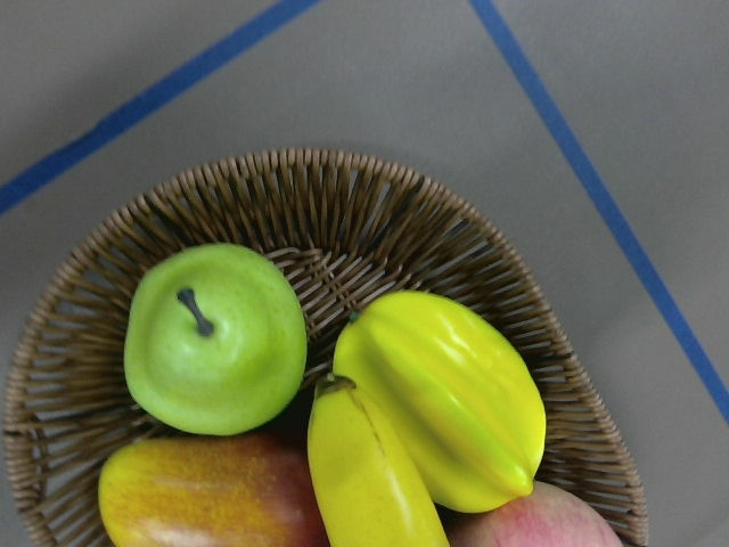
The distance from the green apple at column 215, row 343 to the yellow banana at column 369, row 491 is 0.068 m.
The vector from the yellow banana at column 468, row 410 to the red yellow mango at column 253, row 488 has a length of 0.087 m.
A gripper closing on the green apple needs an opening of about 0.066 m.
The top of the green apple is 0.101 m above the table.
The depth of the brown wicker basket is 0.240 m.
